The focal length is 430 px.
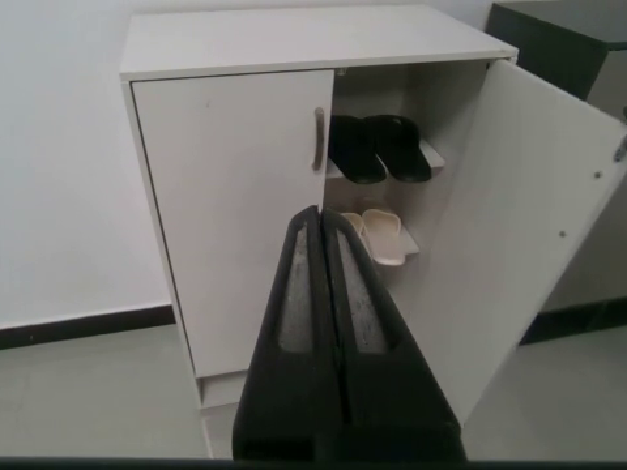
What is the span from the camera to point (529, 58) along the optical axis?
0.85m

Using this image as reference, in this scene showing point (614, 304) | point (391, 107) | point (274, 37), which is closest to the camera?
point (274, 37)

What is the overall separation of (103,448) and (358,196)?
0.89 m

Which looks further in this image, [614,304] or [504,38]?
[614,304]

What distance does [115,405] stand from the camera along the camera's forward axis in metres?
1.07

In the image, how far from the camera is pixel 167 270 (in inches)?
28.35

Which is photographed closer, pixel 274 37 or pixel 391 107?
pixel 274 37

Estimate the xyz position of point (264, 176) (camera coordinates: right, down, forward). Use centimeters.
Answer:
(-7.8, -9.1, 67.2)

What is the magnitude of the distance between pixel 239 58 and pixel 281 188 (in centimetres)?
21.3

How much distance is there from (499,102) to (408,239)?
1.343 ft

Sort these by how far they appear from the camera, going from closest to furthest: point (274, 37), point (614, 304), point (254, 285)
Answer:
point (274, 37) < point (254, 285) < point (614, 304)

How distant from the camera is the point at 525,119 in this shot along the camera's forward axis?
0.67 metres

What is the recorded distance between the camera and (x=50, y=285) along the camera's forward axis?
1070mm

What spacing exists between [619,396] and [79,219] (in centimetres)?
151.2

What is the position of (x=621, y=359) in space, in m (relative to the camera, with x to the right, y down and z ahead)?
(0.914, 0.373, 1.321)

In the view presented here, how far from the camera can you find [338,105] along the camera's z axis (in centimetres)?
97.0

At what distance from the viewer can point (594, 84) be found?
74.3cm

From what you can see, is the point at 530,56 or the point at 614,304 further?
the point at 614,304

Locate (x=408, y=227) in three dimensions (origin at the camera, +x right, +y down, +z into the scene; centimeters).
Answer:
(22.7, -1.7, 105.4)

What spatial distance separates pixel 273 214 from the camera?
72.7cm

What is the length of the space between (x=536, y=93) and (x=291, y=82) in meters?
0.36

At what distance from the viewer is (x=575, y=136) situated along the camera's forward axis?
0.60 metres

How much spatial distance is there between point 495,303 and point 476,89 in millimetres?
377
